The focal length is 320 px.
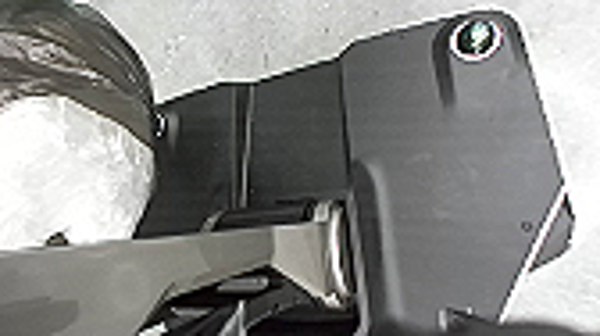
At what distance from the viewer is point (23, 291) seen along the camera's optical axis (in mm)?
117

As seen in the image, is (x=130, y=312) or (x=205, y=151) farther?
(x=205, y=151)

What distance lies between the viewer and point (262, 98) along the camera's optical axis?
55.9cm

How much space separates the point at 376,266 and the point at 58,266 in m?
0.347

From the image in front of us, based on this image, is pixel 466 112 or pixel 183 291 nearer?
pixel 183 291

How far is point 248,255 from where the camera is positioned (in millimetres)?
236

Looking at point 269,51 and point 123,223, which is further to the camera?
point 269,51

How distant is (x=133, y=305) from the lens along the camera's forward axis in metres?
0.157

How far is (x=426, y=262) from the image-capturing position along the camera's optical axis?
0.390 meters

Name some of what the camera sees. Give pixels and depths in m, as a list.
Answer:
- dark bag [66,55]: 0.284 m

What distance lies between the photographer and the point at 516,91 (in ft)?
1.239

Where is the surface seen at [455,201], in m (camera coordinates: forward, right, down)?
(0.391, 0.189, 0.041)

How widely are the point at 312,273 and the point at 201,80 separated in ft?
2.305

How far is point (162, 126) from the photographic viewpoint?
58.9 centimetres

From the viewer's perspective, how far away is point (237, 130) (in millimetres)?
547

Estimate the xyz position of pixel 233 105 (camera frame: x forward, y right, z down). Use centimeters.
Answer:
(55.4, -11.2, -10.7)

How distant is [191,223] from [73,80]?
0.309 m

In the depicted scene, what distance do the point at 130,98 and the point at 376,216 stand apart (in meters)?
0.310
